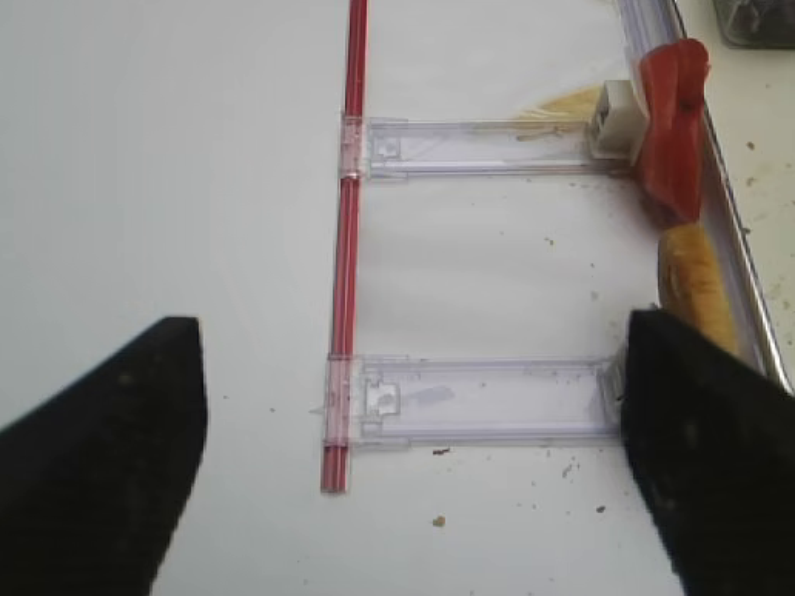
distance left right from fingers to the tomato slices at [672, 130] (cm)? 12.0 centimetres to the right
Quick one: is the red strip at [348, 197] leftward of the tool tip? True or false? true
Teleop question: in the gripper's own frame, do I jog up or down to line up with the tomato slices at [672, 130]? down
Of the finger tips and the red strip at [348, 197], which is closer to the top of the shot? the red strip at [348, 197]
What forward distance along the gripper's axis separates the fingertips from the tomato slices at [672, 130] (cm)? roughly 22.6 centimetres
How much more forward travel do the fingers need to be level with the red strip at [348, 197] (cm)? roughly 26.2 centimetres
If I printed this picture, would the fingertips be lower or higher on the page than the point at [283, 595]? higher
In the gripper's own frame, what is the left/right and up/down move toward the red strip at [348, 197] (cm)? 3.0 centimetres to the left; 7.6 centimetres down
